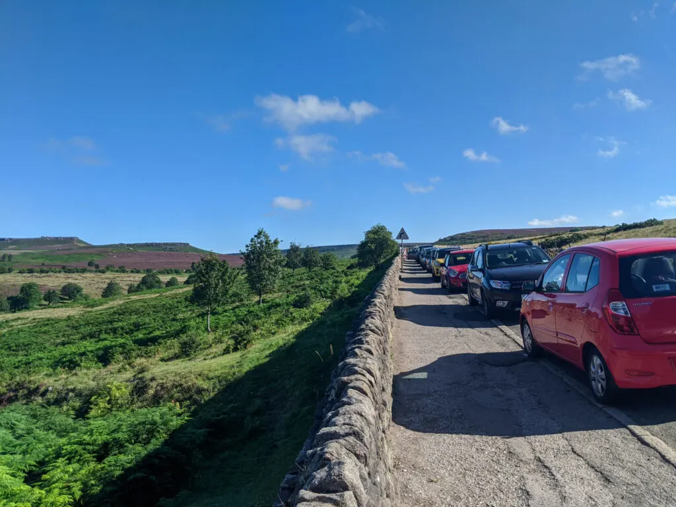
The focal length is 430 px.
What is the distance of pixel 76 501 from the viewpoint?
6.43 m

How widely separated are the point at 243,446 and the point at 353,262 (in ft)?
194

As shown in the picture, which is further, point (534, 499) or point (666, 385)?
point (666, 385)

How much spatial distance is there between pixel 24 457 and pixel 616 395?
10.4m

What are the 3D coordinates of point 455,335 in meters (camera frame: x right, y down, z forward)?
(2.56, 1.77, 9.32)

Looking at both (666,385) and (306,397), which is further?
(306,397)

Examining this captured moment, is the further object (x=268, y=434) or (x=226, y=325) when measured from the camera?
(x=226, y=325)

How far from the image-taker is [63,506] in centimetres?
624

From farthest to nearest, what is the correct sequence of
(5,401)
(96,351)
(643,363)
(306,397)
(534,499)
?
1. (96,351)
2. (5,401)
3. (306,397)
4. (643,363)
5. (534,499)

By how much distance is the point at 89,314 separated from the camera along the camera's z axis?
149 ft

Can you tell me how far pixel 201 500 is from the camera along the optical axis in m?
6.07

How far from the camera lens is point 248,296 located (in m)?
39.2

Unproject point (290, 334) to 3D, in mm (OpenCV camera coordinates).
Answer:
(-1999, 3426, 18141)

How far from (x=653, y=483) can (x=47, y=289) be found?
88.1 meters

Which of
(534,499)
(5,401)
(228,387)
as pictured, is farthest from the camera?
(5,401)

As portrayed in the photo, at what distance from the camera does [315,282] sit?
41.3 metres

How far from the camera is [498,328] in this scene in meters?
9.64

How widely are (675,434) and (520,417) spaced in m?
1.37

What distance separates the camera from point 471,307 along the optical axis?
1301cm

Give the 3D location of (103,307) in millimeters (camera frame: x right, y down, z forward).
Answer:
(-28604, 6576, 52344)

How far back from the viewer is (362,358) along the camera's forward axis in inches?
191

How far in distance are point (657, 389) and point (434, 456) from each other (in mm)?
2947

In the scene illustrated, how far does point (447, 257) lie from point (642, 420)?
14.3m
